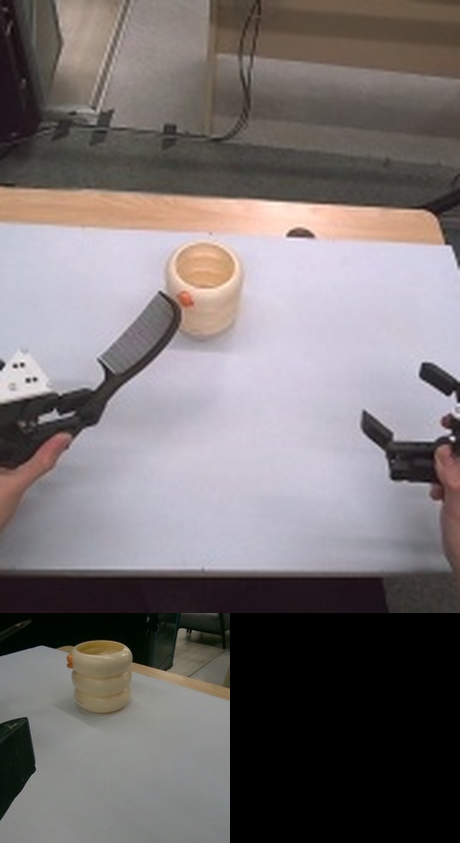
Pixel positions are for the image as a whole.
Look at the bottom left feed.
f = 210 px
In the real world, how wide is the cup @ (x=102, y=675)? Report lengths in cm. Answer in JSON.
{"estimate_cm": 9.5}
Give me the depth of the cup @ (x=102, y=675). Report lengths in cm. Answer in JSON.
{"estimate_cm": 31.5}
